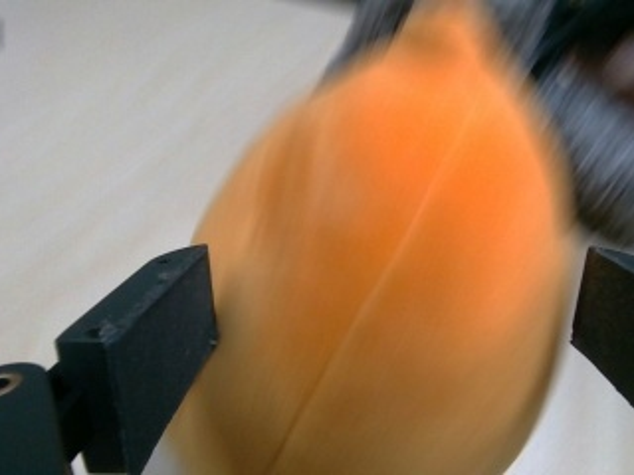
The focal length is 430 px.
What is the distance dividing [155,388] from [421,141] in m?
0.062

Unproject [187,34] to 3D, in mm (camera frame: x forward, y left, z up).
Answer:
(393, 114, 181)

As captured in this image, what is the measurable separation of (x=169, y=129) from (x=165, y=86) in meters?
0.058

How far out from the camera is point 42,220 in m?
0.234

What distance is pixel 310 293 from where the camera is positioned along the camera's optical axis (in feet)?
0.267

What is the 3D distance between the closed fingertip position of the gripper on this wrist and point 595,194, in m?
0.083

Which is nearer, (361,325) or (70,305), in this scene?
(361,325)

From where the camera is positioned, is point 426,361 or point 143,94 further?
point 143,94

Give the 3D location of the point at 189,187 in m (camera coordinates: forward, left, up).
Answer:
(0.256, 0.073, 0.029)

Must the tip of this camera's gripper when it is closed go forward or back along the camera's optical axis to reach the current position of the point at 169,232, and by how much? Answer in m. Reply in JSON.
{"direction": "forward", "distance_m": 0.119}

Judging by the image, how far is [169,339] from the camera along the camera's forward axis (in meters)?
0.076

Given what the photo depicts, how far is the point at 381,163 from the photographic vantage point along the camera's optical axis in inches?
3.18

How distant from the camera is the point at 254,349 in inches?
3.46

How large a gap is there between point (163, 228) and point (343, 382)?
0.180 m

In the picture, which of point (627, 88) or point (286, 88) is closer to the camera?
point (627, 88)

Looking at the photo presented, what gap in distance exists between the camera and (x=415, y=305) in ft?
0.246

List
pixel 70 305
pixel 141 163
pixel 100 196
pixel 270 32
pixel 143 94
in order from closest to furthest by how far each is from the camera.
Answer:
1. pixel 70 305
2. pixel 100 196
3. pixel 141 163
4. pixel 143 94
5. pixel 270 32

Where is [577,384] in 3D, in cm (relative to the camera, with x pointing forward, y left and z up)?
(17.7, -11.4, -6.5)

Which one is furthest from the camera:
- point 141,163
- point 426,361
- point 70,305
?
point 141,163

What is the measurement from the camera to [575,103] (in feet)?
0.467

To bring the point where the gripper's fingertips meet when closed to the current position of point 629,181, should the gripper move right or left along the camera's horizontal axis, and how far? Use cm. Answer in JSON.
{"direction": "right", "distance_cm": 8.3}

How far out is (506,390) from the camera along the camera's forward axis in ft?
0.257

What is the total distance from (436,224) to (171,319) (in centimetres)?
5.0

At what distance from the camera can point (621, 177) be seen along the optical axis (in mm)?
134

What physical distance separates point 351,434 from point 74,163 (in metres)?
0.253

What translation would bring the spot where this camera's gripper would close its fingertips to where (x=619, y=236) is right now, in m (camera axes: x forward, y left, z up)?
(0.029, -0.086, 0.008)

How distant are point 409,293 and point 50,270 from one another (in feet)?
0.646
